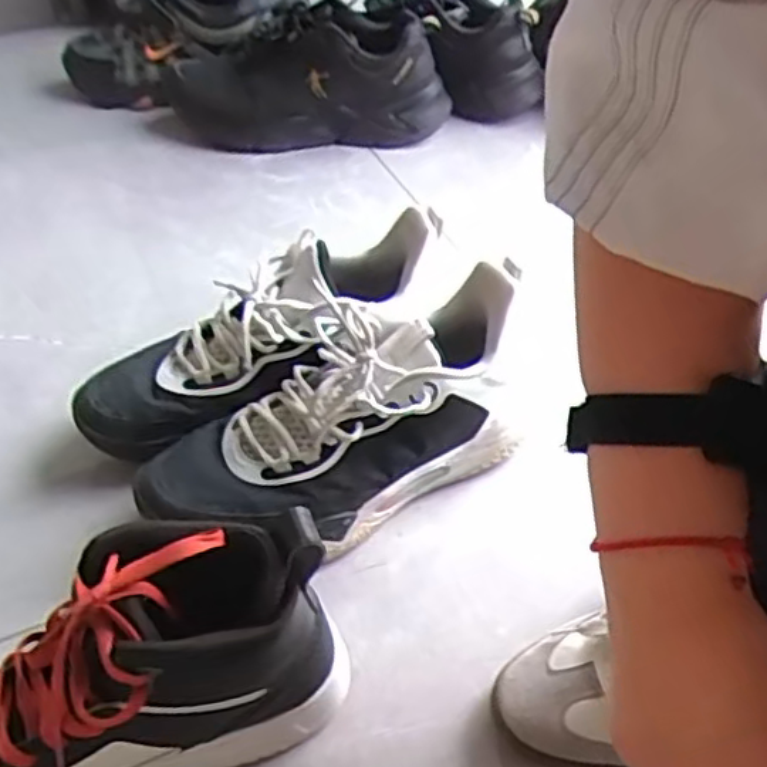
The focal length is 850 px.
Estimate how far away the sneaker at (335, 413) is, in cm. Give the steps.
Edges: (135, 505), (518, 281)
True size across the line of sight ~ 31.3 cm
Size in the image = sqrt((518 - 135)**2 + (505 - 281)**2) = 444 px
Distance = focal length * true size / size in the image = 850 * 31.3 / 444 = 59.9 cm
